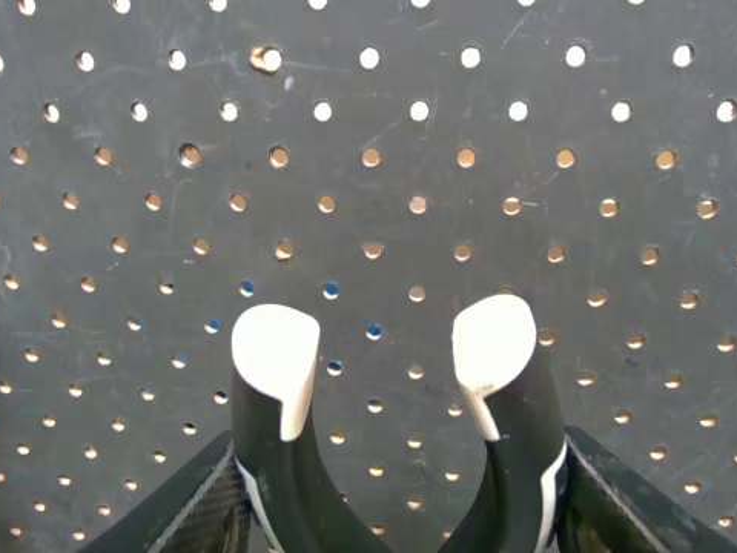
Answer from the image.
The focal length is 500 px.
Prompt: Tell me how far into the scene the spot at pixel [6, 258] sits, measured from the camera.
1) 9.0 cm 2) 5.1 cm 3) 15.9 cm
Response: 3) 15.9 cm

Prompt: Checking: how far is the spot at pixel [91, 218] from my camera right now?
1) 30.4 cm 2) 15.1 cm
Response: 2) 15.1 cm

Prompt: Estimate how far from the lens the pegboard at [602, 183] is.
1) 59.8 cm 2) 27.8 cm 3) 12.9 cm
Response: 3) 12.9 cm

Prompt: Distance of the spot at pixel [165, 183] from the lens?
1) 20.7 cm 2) 10.1 cm 3) 29.7 cm 4) 14.5 cm
Response: 4) 14.5 cm

Prompt: Is the spot at pixel [628, 381] less than 7 cm away from where the picture was taken?
1) No 2) Yes
Response: 1) No

Prompt: What is the depth value of the spot at pixel [137, 234]?
1) 24.1 cm 2) 15.1 cm
Response: 2) 15.1 cm

Prompt: What's the range from the camera to the spot at pixel [680, 275]?
1) 25.7 cm 2) 13.3 cm
Response: 2) 13.3 cm

